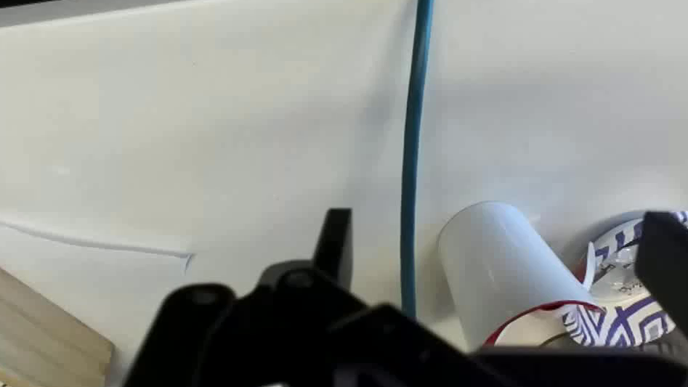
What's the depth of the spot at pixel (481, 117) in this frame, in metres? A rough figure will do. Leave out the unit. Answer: 0.34
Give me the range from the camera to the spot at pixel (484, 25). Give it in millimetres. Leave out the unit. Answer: 306
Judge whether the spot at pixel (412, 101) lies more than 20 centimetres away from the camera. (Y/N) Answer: Y
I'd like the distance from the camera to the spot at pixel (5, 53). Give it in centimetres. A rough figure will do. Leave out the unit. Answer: 28
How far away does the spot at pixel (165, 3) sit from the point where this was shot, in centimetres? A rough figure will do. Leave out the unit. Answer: 28
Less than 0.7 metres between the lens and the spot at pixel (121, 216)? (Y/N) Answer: Y
